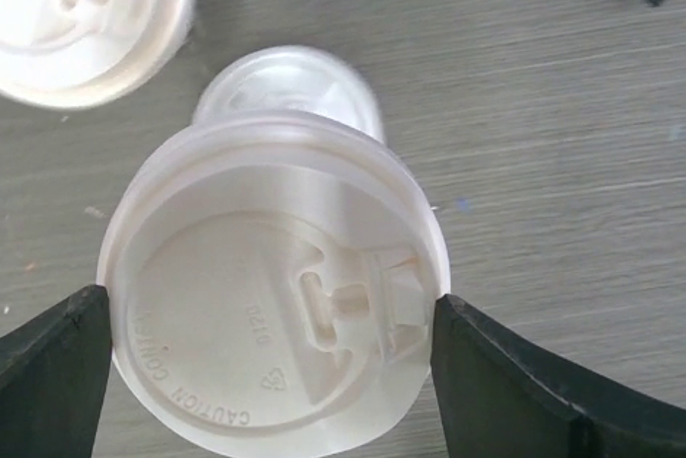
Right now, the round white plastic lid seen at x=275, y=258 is 14 millimeters from the gripper tips.
